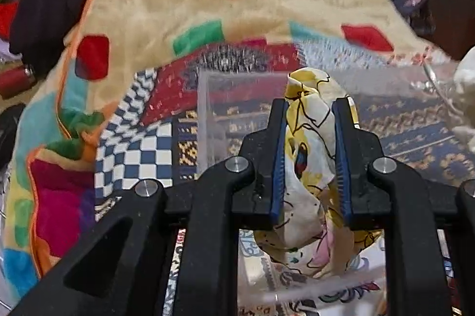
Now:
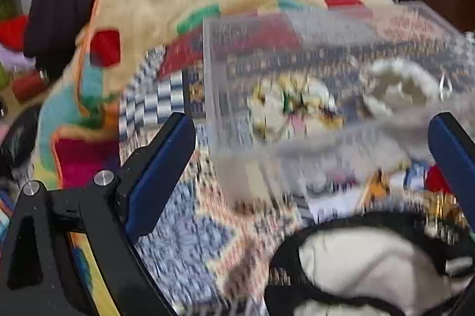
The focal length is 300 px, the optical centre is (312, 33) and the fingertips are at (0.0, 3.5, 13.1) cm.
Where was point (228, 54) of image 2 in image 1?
[228, 105]
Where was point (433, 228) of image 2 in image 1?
out of view
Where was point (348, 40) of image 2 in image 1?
[368, 86]
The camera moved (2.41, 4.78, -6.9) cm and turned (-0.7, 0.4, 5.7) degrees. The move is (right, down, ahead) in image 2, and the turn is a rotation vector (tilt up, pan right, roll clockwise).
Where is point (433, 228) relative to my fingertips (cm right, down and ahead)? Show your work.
Same point in image 1: out of view, so can't triangulate
Depth by eye ≈ 13.7 cm
Right of the camera ≈ 7.0 cm
Down from the camera ≈ 11.4 cm
From the fingertips = (right, down, depth) - fingertips = (7.0, 11.4, 13.7) - (0.0, 3.5, 13.1) = (7.0, 7.9, 0.6) cm
Would the fingertips close on that exact spot? no
